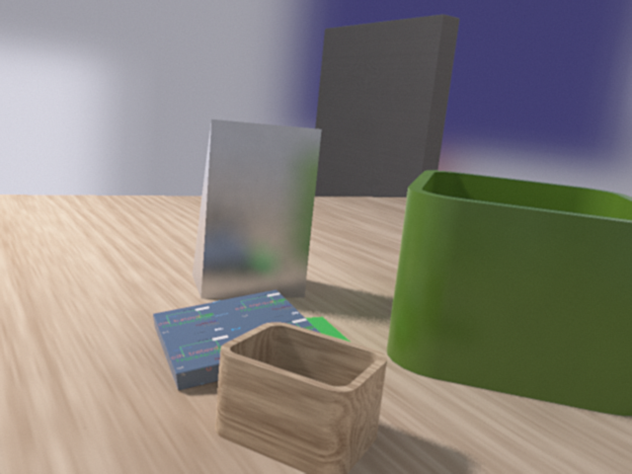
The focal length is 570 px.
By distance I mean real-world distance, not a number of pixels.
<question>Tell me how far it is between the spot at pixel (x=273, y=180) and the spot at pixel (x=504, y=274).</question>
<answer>205 millimeters</answer>
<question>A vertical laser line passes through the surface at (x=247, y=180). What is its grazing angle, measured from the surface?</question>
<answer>0 degrees</answer>
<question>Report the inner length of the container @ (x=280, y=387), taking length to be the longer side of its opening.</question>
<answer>64 millimeters</answer>
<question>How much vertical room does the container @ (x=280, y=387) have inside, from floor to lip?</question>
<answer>39 millimeters</answer>
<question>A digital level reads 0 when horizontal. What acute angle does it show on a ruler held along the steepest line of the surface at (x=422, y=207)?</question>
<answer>90 degrees</answer>
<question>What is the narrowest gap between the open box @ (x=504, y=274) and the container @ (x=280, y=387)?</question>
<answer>78 millimeters</answer>
